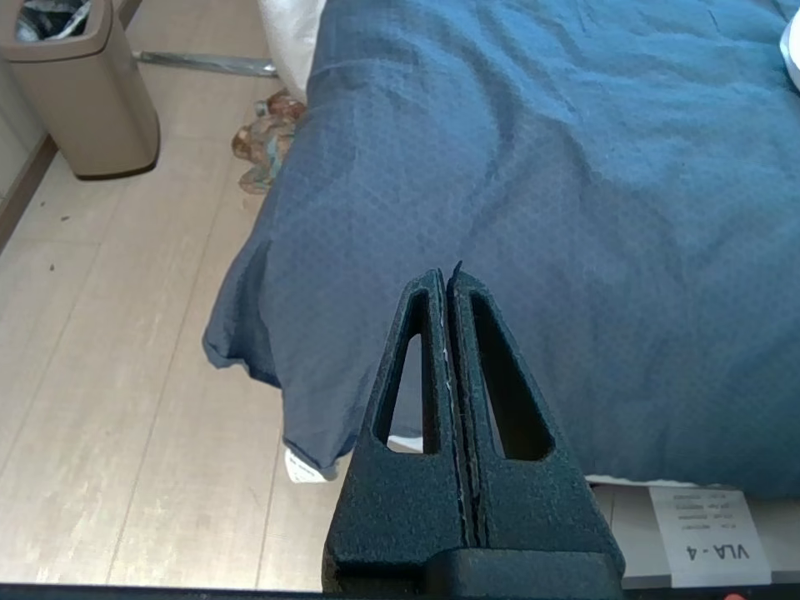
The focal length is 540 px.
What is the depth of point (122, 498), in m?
0.822
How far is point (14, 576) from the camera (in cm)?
78.0
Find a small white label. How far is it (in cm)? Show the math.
Position in the image: (712, 544)
Edge pixels: (661, 538), (757, 534)
Apparent size = sqrt((757 - 661)**2 + (538 - 534)**2) = 96 px
Actual size ~ 9.7 cm
Distance from the camera = focal length * actual size / apparent size = 540 * 9.7 / 96 = 54.6 cm
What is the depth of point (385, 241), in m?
0.327
